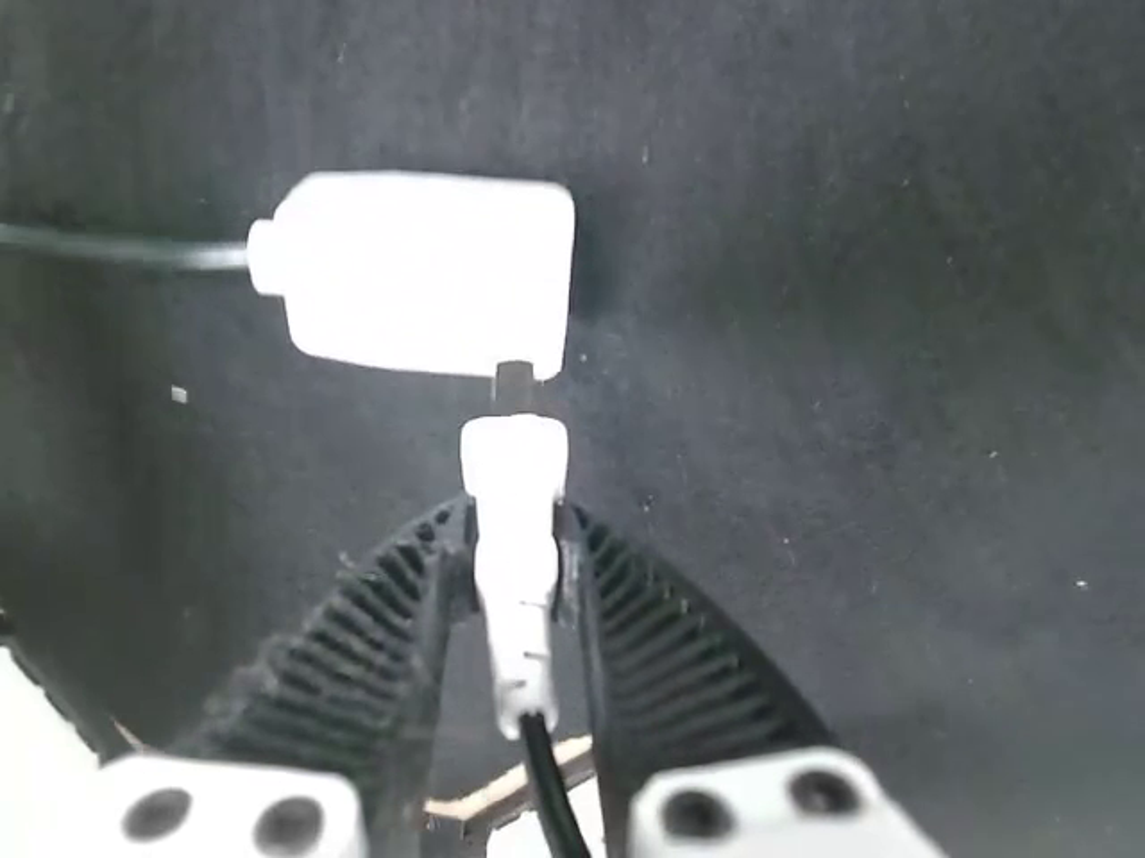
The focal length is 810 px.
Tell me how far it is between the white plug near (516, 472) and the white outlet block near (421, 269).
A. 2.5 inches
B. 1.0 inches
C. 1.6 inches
C

